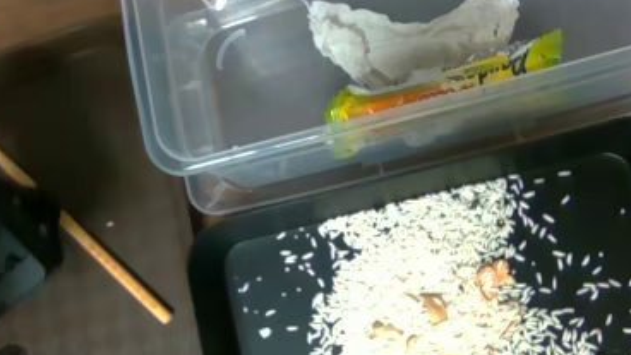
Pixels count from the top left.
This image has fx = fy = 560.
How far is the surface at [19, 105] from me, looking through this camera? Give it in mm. 389
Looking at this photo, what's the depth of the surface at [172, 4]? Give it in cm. 32.6
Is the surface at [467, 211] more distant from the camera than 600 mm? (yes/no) No.
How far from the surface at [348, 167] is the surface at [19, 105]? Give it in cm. 23.9
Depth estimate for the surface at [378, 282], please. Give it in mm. 332
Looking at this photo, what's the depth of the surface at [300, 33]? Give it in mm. 369
